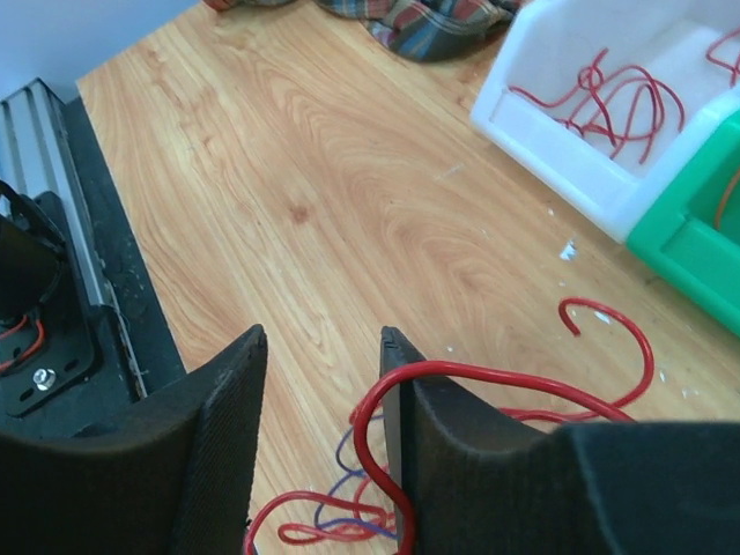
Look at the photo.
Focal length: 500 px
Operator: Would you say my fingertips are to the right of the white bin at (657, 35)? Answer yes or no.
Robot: No
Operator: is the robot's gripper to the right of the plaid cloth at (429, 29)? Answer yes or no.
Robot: No
